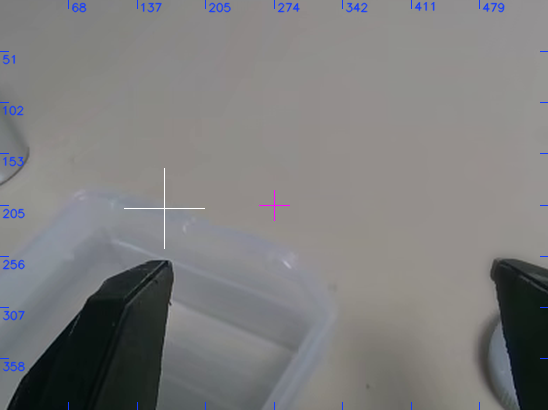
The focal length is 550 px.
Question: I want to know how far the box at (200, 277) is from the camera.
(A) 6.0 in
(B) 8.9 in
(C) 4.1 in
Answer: (B) 8.9 in

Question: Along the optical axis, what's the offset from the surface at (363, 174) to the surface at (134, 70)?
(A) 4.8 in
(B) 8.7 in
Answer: (A) 4.8 in

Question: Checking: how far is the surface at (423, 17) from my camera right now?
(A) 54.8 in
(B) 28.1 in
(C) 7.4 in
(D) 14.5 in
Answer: (D) 14.5 in

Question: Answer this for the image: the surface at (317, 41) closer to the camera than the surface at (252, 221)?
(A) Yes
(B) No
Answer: (B) No

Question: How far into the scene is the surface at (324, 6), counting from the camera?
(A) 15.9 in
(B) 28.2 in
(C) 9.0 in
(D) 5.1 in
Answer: (A) 15.9 in

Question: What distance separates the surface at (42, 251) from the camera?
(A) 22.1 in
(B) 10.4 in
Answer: (B) 10.4 in

